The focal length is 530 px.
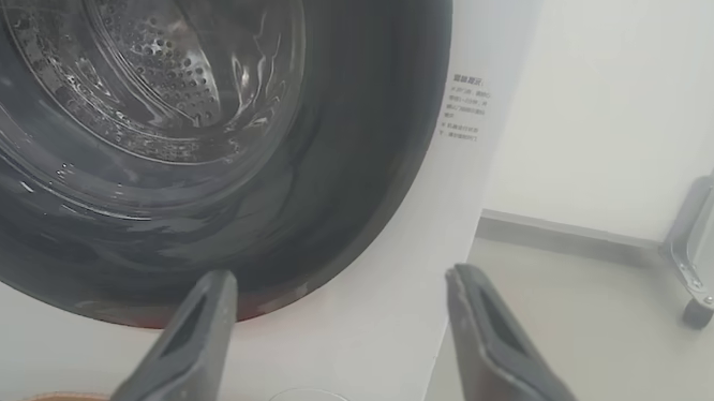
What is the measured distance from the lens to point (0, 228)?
0.424 metres

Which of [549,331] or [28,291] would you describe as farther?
[549,331]

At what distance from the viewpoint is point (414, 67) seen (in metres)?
0.307

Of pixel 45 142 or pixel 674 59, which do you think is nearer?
pixel 45 142

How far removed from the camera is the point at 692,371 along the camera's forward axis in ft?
2.470

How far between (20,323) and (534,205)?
2.735 ft

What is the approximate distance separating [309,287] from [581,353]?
0.571 m

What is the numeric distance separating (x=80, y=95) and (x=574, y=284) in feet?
2.676

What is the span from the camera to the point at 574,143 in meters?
0.931

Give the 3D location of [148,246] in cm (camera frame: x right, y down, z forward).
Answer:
(-17.4, 3.8, 43.2)

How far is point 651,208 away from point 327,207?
2.717 feet

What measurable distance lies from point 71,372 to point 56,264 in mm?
142

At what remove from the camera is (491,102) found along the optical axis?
35.8 cm

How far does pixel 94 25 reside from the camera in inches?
15.85

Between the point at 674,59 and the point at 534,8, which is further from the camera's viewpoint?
the point at 674,59

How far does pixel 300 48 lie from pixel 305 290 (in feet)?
0.548

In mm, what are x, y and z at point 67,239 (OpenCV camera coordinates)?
(-245, 33, 435)

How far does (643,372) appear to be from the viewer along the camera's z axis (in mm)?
757

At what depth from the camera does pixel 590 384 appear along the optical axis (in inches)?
28.98

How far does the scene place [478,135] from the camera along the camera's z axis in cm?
36.9

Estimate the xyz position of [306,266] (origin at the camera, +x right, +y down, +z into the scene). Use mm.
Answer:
(-37, 47, 375)
